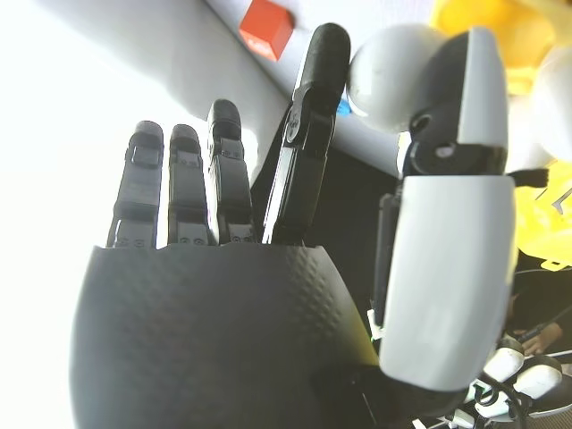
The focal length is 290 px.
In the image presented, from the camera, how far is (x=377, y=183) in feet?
2.414

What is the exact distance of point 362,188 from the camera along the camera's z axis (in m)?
0.735

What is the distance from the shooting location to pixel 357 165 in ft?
2.423

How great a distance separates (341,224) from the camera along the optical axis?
72.5cm

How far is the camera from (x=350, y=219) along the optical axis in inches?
28.61

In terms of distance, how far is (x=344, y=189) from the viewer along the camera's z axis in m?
0.735

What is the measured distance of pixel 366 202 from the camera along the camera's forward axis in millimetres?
732
